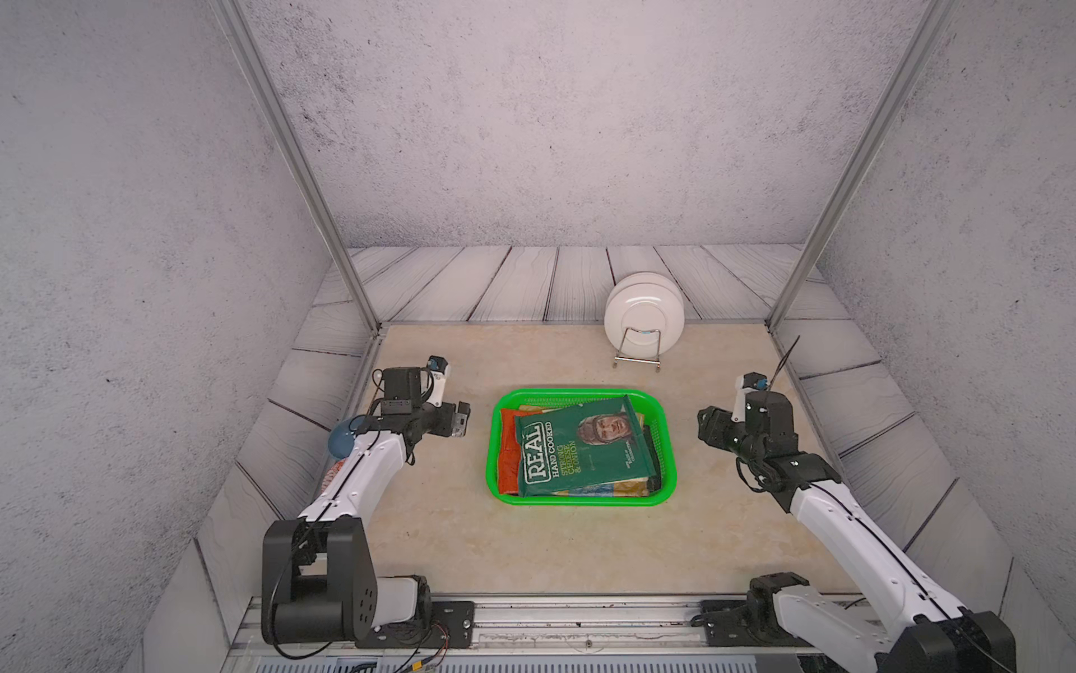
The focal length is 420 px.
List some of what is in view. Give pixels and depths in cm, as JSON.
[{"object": "metal wire plate stand", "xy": [657, 362], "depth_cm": 110.8}, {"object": "white plate", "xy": [645, 312], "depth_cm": 104.7}]
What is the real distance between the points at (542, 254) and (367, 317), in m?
0.543
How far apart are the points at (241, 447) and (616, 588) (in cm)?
71.9
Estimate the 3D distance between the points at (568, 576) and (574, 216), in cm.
78.0
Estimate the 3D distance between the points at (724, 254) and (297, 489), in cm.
115.2
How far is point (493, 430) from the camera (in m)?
0.900
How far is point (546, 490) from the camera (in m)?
0.801
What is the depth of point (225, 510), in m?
0.709
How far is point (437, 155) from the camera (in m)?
0.911
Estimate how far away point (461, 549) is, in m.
0.838
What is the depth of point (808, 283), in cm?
111.1
